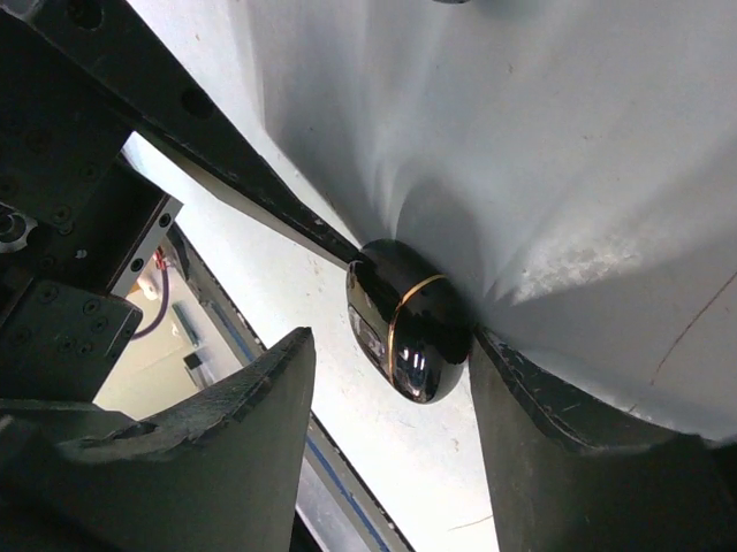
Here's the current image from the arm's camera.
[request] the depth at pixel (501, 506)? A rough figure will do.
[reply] It's 10 cm away.
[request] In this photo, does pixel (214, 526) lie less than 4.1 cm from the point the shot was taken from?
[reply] Nope
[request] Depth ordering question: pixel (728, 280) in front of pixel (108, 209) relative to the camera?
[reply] Yep
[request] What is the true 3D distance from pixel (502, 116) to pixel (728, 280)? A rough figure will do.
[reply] Roughly 5 cm.
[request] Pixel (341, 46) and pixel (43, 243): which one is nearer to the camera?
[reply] That would be pixel (341, 46).
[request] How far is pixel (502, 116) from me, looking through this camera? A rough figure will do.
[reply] I'd estimate 10 cm.
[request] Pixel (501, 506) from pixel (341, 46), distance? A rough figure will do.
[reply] Straight line: 12 cm.
